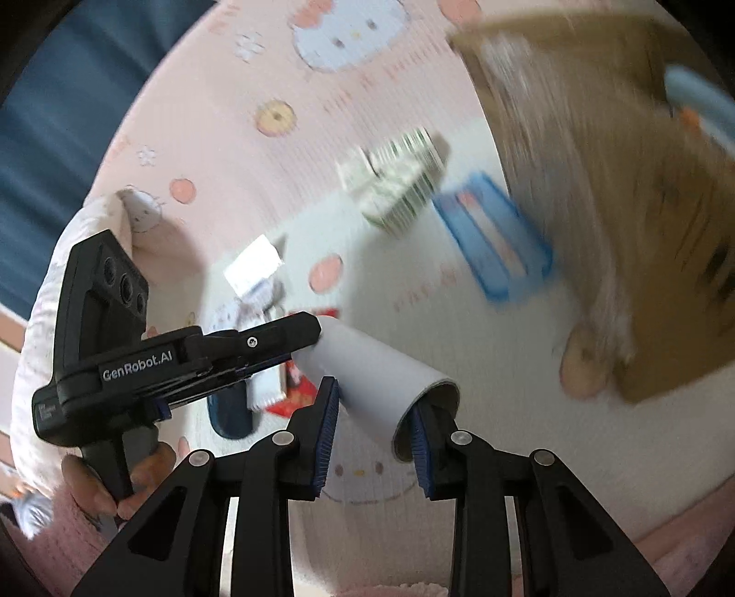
| sensor-to-point [333, 301] distance (m) | 0.35 |
| point [179, 413] depth beyond point [585, 460] (m) | 0.32 |
| closer one (point [465, 209], point [265, 255]) | point [465, 209] |
| point [585, 460] / point [441, 451] distance (m) | 0.18 |
